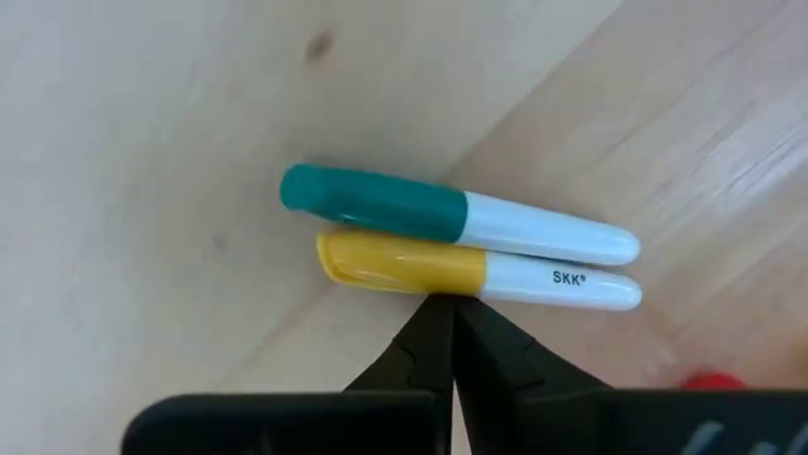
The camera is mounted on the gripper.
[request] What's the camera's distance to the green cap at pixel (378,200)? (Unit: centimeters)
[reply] about 8.4 cm
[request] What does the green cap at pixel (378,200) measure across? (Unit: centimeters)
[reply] about 1.2 cm
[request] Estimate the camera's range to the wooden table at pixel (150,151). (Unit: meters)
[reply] about 0.080 m
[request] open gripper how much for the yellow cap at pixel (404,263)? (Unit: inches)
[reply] about 0.5 in
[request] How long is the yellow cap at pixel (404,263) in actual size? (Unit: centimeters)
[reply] about 3.8 cm
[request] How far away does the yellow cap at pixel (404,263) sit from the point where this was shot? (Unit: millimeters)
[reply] about 91 mm
